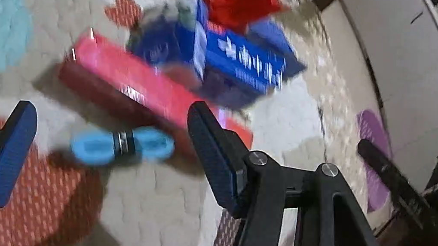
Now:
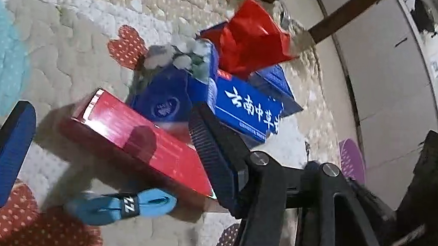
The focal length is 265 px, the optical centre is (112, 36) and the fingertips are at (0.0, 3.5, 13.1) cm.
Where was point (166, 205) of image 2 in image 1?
[164, 148]
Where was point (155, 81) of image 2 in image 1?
[147, 33]
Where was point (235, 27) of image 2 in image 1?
out of view
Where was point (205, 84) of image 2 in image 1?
[193, 31]
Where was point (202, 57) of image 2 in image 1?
[188, 7]
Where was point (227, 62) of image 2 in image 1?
[218, 16]
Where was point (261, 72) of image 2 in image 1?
[257, 29]
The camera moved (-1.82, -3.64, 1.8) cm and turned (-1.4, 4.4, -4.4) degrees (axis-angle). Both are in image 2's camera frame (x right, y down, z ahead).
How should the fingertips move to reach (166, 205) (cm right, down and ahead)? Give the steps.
In image 1: (164, 148)
Lens distortion: too large to triangulate
Estimated depth ~ 13.2 cm
Right of the camera ~ 3.2 cm
Down from the camera ~ 10.2 cm
Offset = (right, down, depth) - fingertips = (3.2, 10.2, 13.2) - (0.0, 3.5, 13.1) = (3.2, 6.7, 0.1) cm
Between the fingers? no
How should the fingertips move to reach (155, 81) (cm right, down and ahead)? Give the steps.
In image 1: (147, 33)
Lens distortion: small
Without the rotation = (147, 33) rotated by (1.4, -4.4, 4.4) degrees = (127, 28)
Shift in y = 28 - 81 = -53 px
Pixels from centre = 28 - 36 = -8 px
Depth = (focal length * move down - pixels from centre * move ahead) / shift = (265 * (-3.64) - (-8) * 1.8) / (-53) = (-964.6 - (-14.4)) / (-53) = -950.2 / (-53) = 17.9 cm
Right of the camera ~ 2.9 cm
Down from the camera ~ 3.2 cm
Offset = (right, down, depth) - fingertips = (2.9, 3.2, 17.9) - (0.0, 3.5, 13.1) = (2.9, -0.3, 4.8) cm
Between the fingers? no
